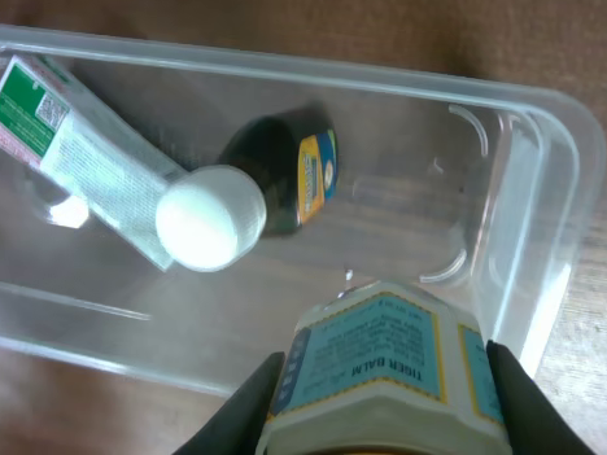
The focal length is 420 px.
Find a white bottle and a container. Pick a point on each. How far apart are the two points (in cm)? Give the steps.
White bottle: at (385, 390), depth ~ 6.6 cm
Container: at (455, 215), depth ~ 23.4 cm
Offset across the image ~ 5.7 cm
Depth offset = 23.4 - 6.6 = 16.8 cm
Distance = sqrt(offset across the image**2 + depth offset**2) = sqrt(5.7**2 + 16.8**2) = 17.7 cm
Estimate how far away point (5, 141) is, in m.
0.223
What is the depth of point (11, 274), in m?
0.307
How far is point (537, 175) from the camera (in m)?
0.156
